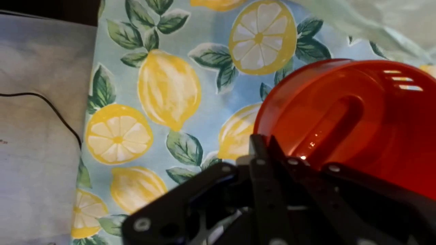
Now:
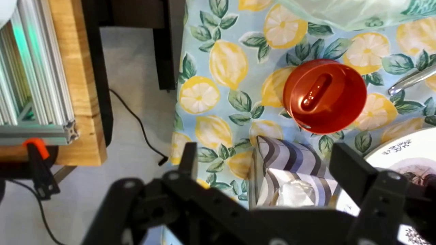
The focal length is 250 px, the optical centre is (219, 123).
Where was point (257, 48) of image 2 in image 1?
[216, 70]
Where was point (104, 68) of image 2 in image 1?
out of view
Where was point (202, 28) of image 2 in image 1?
[128, 28]
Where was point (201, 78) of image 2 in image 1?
[124, 108]
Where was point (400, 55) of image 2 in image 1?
hidden
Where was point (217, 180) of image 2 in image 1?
out of view
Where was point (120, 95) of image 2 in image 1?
[54, 106]
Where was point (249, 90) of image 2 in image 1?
[200, 133]
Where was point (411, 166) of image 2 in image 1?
out of view
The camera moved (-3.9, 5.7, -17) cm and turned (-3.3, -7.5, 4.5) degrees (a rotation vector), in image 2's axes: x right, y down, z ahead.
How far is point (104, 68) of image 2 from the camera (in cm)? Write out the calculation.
Same point in image 1: out of view, so can't triangulate
Estimated depth ≈ 48.8 cm
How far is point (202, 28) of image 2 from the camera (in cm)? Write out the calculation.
Same point in image 1: (128, 28)
Lens distortion: small
Corrected for the turn = (128, 28) rotated by (3.3, 7.5, -4.5) degrees = (154, 21)
Shift in x = 154 - 202 = -48 px
Pixels from centre = 154 - 219 = -65 px
Depth = (focal length · move right - pixels from centre · move ahead) / shift = (250 · (-3.9) - (-65) · (-17)) / (-48) = (-975 - 1105) / (-48) = -2080 / (-48) = 43.3 cm
